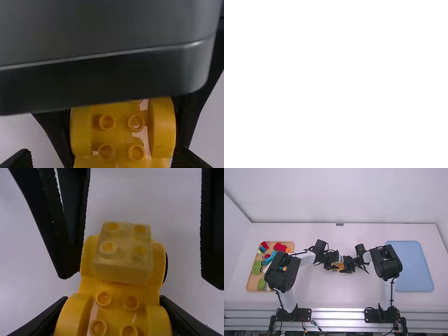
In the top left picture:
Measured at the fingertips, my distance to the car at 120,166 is 2.2 cm.
